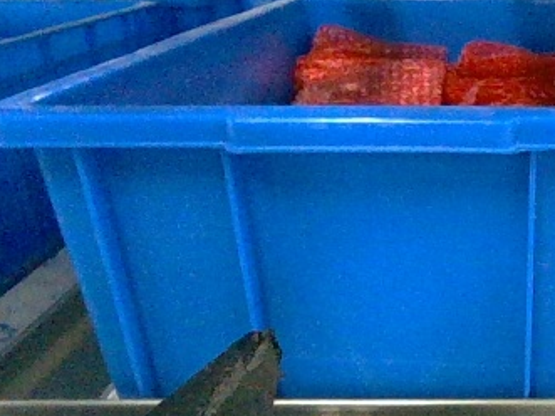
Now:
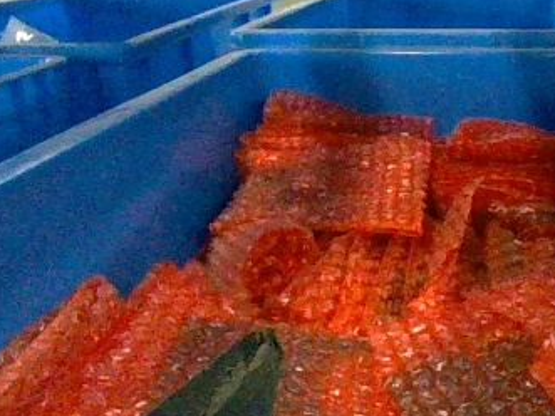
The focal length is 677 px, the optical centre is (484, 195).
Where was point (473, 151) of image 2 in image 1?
[477, 65]
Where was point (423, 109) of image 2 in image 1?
[437, 42]
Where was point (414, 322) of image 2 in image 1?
hidden
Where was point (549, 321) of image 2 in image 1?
hidden
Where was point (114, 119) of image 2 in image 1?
[222, 25]
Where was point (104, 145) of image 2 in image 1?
[218, 40]
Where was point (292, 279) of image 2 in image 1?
hidden
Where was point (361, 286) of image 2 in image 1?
hidden
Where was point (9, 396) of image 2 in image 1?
hidden
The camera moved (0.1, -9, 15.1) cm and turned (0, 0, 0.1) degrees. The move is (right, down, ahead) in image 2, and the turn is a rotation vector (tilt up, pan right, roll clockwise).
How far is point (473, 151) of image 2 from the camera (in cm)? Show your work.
In image 1: (477, 65)
Lens distortion: small
With the camera's turn undone = (477, 65) rotated by (0, 0, -0.1) degrees = (477, 65)
Parallax in y = 65 - 151 = -86 px
Pixels from centre = 65 - 195 = -130 px
Depth = (focal length * move down - pixels from centre * move ahead) / parallax = (677 * (-9) - (-130) * 15.1) / (-86) = (-6093 - (-1963)) / (-86) = -4130 / (-86) = 48.0 cm
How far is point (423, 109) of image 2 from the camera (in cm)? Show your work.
In image 1: (437, 42)
Lens distortion: small
With the camera's turn undone = (437, 42) rotated by (0, 0, -0.1) degrees = (437, 42)
Parallax in y = 42 - 109 = -67 px
Pixels from centre = 42 - 195 = -153 px
Depth = (focal length * move down - pixels from centre * move ahead) / parallax = (677 * (-9) - (-153) * 15.1) / (-67) = (-6093 - (-2310.3)) / (-67) = -3782.7 / (-67) = 56.5 cm
